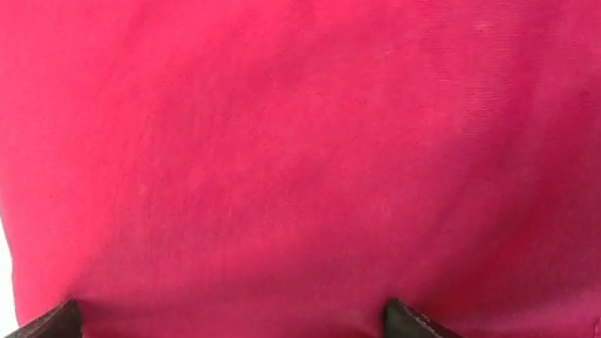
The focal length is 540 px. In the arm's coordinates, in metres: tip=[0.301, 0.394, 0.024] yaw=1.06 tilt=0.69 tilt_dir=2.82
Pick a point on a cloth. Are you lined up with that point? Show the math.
Cloth: at (323, 164)
Where the gripper would land if it went straight down: (231, 319)
Offset right in the image ≈ 0.024 m
Offset up in the image ≈ 0.042 m
Image right, in the arm's axes = (cos(yaw), sin(yaw)) = (cos(1.06), sin(1.06)) = (0.489, 0.872)
Image up, in the arm's axes = (-sin(yaw), cos(yaw)) = (-0.872, 0.489)
Move = offset right × image right + offset up × image up = 0.024 × (0.489, 0.872) + 0.042 × (-0.872, 0.489) = (-0.025, 0.041) m
Goal = tip + move = (0.301, 0.394) + (-0.025, 0.041) = (0.276, 0.435) m
Distance to move = √((-0.025)² + 0.041²) = 0.048 m
Lined up (within 0.02 m)? 0.048 ≥ 0.02, so no
